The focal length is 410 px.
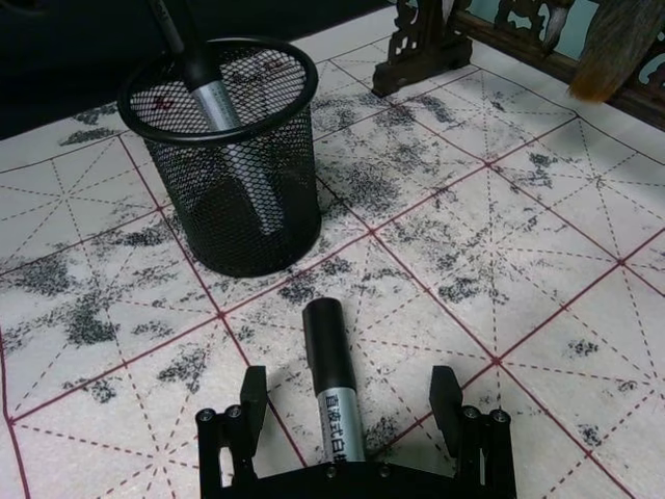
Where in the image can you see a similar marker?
(212,99)

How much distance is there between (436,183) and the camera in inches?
10.76

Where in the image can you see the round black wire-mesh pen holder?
(240, 208)

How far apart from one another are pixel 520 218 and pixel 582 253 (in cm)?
3.9

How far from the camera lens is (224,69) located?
0.22 meters

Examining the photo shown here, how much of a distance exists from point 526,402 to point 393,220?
12.3cm

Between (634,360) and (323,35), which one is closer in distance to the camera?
(634,360)

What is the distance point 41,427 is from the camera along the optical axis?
0.18m

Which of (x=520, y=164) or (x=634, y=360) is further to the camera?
(x=520, y=164)

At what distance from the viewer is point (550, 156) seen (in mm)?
286

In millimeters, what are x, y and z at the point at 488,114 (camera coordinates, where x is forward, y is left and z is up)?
(320, -125, 106)

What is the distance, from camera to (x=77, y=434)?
18.0 centimetres

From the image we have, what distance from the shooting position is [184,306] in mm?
221

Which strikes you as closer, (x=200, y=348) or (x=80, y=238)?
(x=200, y=348)

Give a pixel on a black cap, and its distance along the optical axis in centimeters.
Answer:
(330, 346), 18.7 centimeters

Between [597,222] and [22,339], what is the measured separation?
1.083 feet

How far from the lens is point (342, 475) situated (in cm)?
10.7

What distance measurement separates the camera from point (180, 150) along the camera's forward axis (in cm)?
16.5

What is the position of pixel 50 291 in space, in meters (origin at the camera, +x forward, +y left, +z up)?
(0.229, 0.158, -0.024)

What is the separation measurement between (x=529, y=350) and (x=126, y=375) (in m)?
0.20
